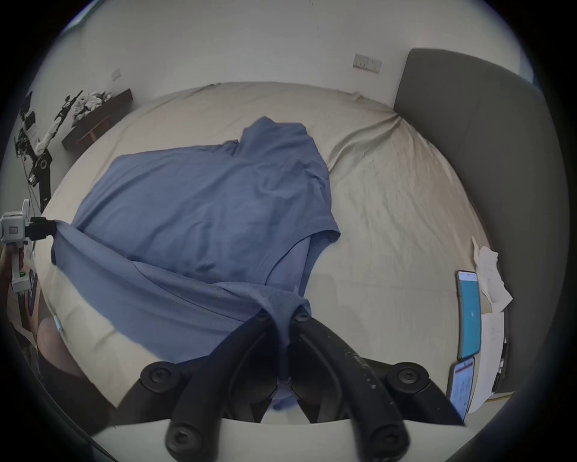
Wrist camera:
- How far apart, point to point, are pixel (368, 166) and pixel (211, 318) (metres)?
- 0.401 m.
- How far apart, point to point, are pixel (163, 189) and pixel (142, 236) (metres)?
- 0.108 m.
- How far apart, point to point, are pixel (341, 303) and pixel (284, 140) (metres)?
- 0.340 m.
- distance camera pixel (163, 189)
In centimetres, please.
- 27.0 cm.
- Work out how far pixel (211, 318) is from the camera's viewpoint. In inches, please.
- 6.3 in.
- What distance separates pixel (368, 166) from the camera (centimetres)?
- 33.9 cm.
